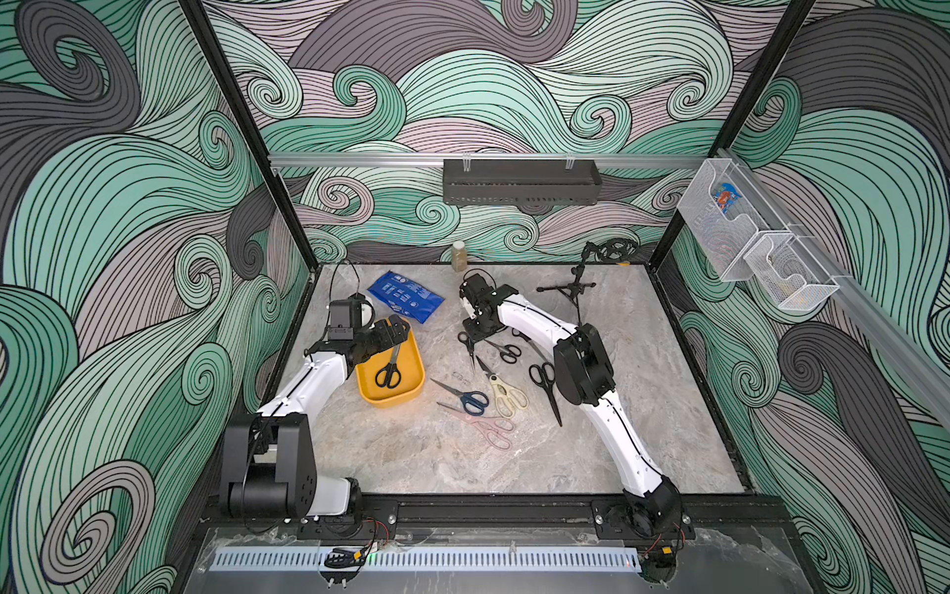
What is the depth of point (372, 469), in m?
0.817
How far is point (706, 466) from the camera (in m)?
0.821
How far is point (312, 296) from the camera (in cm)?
114.9
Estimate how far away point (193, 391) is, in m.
0.737
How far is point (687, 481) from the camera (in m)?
0.803
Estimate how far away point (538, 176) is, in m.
0.968
